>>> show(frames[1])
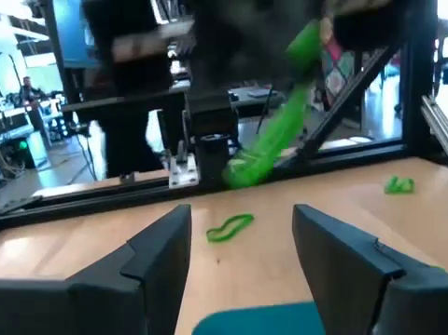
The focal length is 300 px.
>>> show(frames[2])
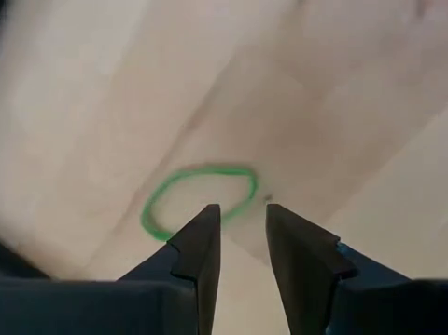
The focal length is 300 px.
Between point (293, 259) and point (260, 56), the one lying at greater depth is point (260, 56).
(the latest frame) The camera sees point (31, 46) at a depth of sixteen centimetres.
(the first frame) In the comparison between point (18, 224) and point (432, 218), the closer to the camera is point (432, 218).
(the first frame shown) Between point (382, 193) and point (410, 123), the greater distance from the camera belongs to point (410, 123).
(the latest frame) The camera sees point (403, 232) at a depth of sixteen centimetres.
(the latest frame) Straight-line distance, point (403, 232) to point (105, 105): eighteen centimetres.
